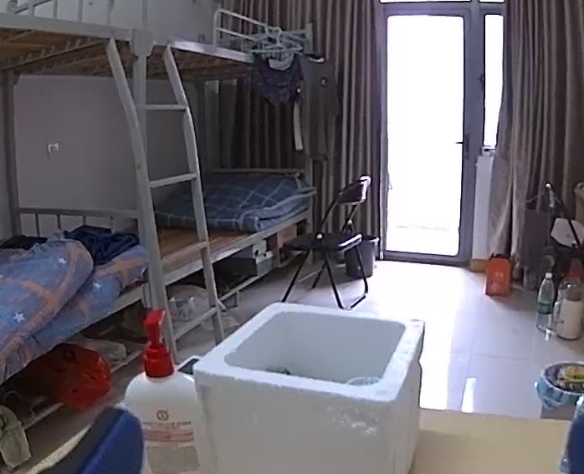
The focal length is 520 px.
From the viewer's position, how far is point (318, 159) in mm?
3780

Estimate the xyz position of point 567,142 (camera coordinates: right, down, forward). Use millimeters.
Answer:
(1899, -688, 3168)

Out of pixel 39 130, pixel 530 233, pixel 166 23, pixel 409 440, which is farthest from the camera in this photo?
pixel 166 23

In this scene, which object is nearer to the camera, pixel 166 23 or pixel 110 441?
pixel 110 441

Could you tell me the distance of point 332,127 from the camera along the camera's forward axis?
3.803 metres

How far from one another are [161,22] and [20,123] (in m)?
1.468

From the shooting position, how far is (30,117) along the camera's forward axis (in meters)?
2.541

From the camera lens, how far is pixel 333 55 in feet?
12.245

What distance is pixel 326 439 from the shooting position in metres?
0.381

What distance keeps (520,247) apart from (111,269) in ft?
8.504

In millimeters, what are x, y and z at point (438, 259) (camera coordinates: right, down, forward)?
(1135, 172, 3889)

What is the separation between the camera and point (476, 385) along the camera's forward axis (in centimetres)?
207.9

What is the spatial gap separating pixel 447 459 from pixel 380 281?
3063mm

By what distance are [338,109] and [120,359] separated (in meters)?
2.472

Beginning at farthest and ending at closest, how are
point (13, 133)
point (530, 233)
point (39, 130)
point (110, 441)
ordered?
point (530, 233) > point (39, 130) > point (13, 133) > point (110, 441)

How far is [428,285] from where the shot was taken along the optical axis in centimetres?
342.6

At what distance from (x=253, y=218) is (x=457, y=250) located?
1654mm

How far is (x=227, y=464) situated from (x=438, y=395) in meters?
1.782

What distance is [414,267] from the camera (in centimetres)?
383.1

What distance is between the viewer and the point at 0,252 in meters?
1.951

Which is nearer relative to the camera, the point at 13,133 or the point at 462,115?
the point at 13,133

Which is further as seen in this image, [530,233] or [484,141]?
[484,141]

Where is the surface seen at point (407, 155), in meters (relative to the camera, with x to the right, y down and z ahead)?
(0.888, -0.642, 3.878)
